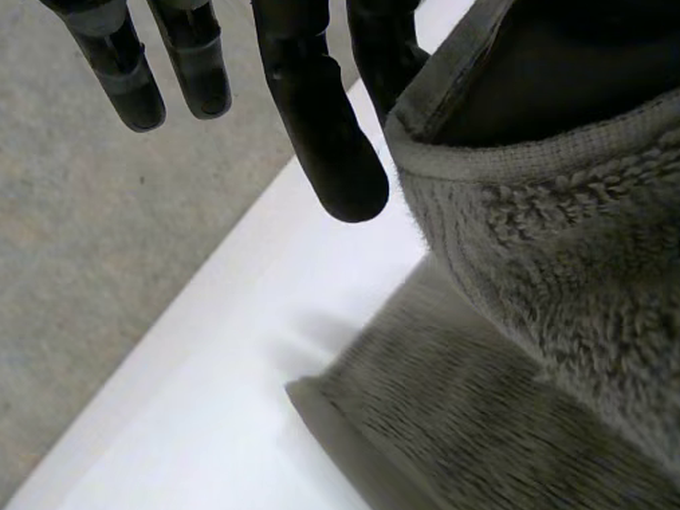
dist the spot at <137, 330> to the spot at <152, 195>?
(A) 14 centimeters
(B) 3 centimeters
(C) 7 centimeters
A
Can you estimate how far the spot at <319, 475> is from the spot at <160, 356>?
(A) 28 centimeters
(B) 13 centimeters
A
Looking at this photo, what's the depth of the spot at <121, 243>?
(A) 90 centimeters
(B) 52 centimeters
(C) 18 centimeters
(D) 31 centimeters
B
